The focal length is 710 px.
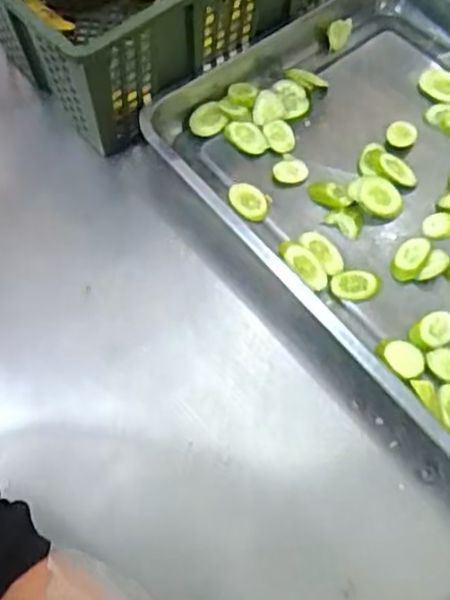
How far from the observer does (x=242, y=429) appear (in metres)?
0.624

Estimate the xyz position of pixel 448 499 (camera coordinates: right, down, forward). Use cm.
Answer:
(18.5, 16.6, 60.1)

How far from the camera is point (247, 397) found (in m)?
0.638

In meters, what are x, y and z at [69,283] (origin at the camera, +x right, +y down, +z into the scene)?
(-0.155, -0.016, 0.691)

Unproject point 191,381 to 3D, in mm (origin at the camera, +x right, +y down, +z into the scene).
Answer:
(-32, 74, 644)

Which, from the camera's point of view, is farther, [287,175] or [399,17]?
[399,17]

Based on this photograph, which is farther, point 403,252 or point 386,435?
point 403,252

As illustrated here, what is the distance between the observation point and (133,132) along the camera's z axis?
750 mm

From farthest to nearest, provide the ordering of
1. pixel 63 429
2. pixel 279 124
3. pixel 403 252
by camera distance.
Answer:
pixel 279 124 > pixel 403 252 > pixel 63 429

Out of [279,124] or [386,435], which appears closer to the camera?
[386,435]

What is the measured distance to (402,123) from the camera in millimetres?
773

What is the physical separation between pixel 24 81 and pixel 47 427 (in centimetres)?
41.9

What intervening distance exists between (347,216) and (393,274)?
74mm

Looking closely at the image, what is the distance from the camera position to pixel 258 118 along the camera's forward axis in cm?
76.7

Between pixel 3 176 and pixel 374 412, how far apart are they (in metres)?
0.465

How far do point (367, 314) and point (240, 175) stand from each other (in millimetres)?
201

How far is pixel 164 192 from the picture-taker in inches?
29.06

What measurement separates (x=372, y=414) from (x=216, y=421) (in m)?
0.138

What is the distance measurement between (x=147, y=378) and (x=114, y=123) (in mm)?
275

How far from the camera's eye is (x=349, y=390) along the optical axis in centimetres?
64.1

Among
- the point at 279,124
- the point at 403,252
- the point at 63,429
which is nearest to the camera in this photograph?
the point at 63,429

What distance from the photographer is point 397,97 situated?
80.2 centimetres

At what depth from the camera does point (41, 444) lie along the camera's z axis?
1.982ft
